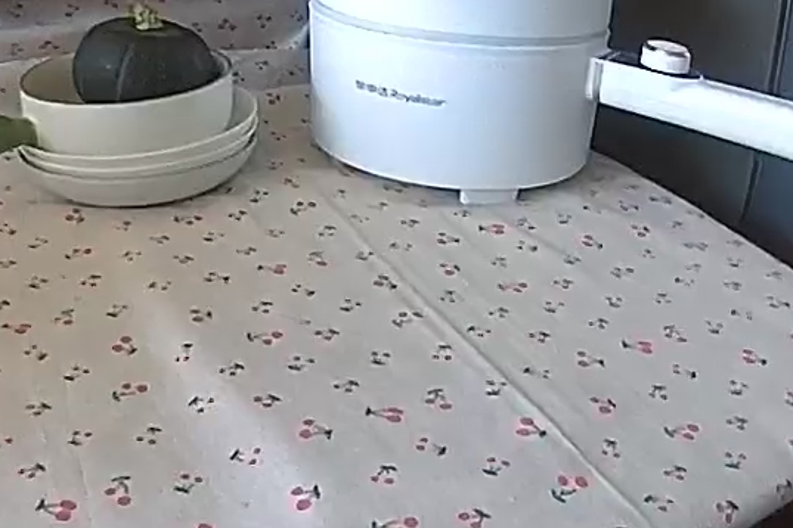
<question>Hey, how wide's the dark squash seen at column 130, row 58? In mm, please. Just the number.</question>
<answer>94</answer>
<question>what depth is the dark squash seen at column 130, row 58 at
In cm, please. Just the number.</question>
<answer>58.9</answer>
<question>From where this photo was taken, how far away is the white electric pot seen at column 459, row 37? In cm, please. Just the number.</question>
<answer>56.0</answer>
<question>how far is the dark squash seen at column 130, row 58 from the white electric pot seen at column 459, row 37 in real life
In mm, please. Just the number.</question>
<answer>219</answer>
